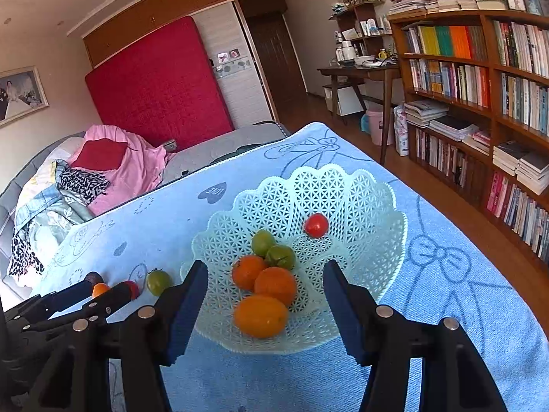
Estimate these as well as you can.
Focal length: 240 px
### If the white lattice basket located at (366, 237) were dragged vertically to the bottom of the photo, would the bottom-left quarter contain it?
No

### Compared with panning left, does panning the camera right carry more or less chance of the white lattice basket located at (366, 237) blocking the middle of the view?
More

